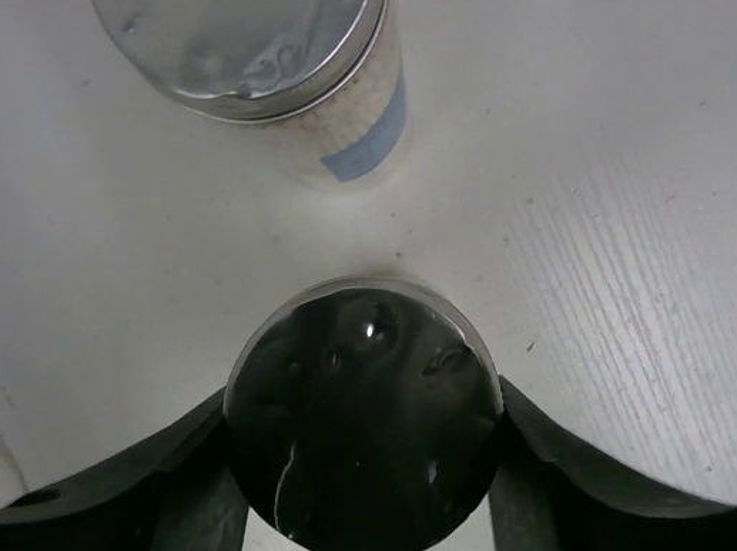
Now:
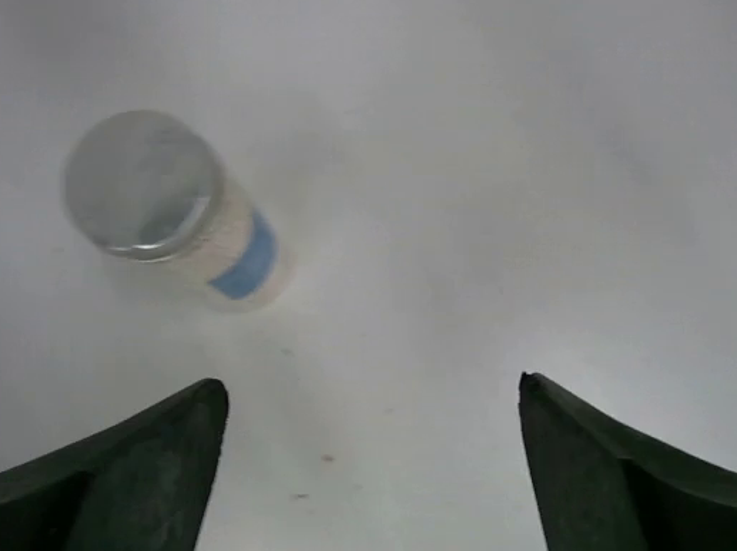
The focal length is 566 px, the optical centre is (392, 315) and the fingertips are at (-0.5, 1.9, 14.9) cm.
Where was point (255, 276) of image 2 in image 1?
[377, 154]
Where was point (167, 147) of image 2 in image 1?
out of view
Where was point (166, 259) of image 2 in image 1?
[265, 122]
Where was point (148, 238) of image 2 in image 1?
[243, 81]
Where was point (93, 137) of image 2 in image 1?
out of view
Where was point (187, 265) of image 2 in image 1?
[299, 136]
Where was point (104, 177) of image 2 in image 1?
out of view
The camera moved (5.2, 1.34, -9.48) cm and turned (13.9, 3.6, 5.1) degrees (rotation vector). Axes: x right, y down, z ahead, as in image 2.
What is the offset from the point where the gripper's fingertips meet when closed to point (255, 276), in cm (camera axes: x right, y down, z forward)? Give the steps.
Match in image 1: (377, 154)
Lens distortion: small
With the camera's turn undone = (377, 154) rotated by (-13.9, -3.6, -5.1) degrees = (335, 298)
Disparity in x = 335 - 255 = 80 px
Pixels from centre = 335 - 392 = -57 px
Depth = (focal length · move right - pixels from centre · move ahead) / disparity = (566 · 5.2 - (-57) · (-9.48)) / 80 = (2943.2 - 540.36) / 80 = 2402.84 / 80 = 30.0 cm
Right of the camera = (x - centre x) · depth / focal length = (255 - 392) · 30.0 / 566 = -7.3 cm
Down from the camera = (y - centre y) · depth / focal length = (276 - 315) · 30.0 / 566 = -2.1 cm
Offset = (right, down, depth) - fingertips = (-7.3, -2.1, 30.0) - (-0.5, 1.9, 14.9) = (-6.8, -4.0, 15.1) cm
Between the fingers? no
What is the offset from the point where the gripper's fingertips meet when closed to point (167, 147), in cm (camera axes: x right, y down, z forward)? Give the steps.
Match in image 1: out of view, so can't triangulate
Depth ≈ 21.5 cm
Right of the camera = (x - centre x) · depth / focal length = (167 - 392) · 21.5 / 566 = -8.5 cm
Down from the camera = (y - centre y) · depth / focal length = (147 - 315) · 21.5 / 566 = -6.4 cm
Offset = (right, down, depth) - fingertips = (-8.5, -6.4, 21.5) - (-0.5, 1.9, 14.9) = (-8.0, -8.3, 6.6) cm
Between the fingers? no
